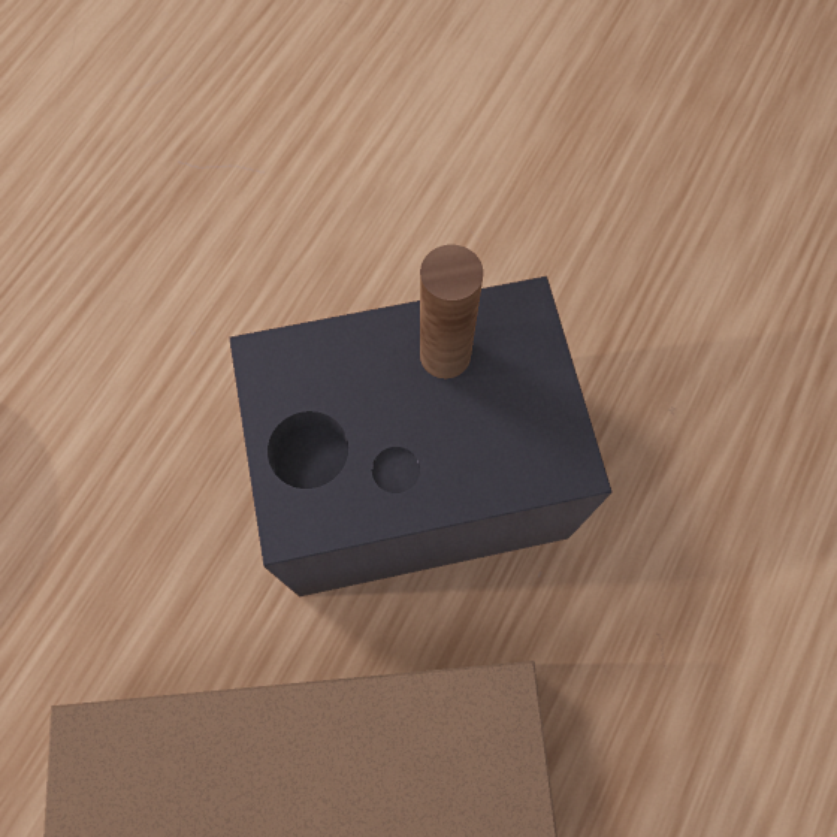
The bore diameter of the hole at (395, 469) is 0.6 inches.
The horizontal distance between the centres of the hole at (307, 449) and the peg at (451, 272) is 2.1 inches.
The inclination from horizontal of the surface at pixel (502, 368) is 0 deg.
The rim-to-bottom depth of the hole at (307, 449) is 0.5 inches.
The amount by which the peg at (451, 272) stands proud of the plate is 2.1 inches.
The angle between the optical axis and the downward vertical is 19 deg.
